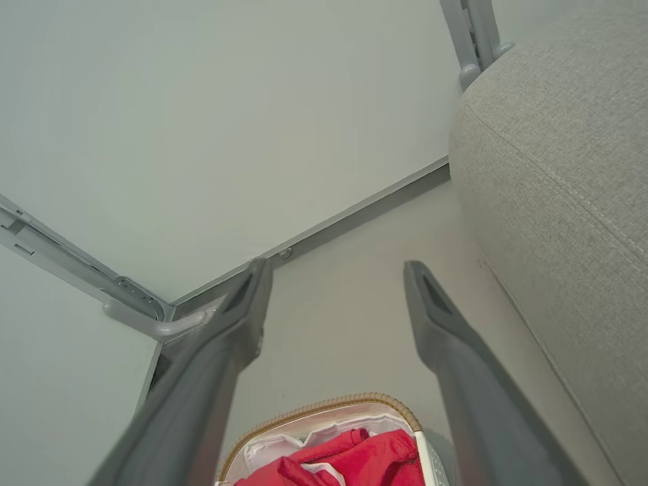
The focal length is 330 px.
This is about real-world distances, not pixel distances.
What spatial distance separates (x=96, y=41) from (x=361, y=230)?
0.637 m

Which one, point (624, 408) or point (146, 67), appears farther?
point (146, 67)

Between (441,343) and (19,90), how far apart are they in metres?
0.800

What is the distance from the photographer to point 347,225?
0.879 metres

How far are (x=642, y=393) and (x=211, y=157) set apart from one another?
70.4cm

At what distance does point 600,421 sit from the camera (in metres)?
0.257

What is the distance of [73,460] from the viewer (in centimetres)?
58.9

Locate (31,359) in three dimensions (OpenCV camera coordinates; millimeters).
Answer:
(-545, 218, 600)

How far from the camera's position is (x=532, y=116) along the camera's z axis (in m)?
0.278

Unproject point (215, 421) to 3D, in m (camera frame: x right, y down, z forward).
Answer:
(-0.022, 0.037, 0.068)

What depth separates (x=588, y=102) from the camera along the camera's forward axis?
24.1 cm

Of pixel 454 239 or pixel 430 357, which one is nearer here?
pixel 430 357

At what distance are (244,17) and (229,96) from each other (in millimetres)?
134

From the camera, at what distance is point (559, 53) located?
0.950 feet

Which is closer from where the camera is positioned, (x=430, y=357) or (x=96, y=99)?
(x=430, y=357)

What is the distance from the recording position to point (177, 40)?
543 millimetres

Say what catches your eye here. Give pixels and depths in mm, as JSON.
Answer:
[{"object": "seat", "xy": [622, 168], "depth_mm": 203}, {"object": "basket", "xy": [318, 405], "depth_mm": 426}]

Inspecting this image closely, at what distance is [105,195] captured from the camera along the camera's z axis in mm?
723
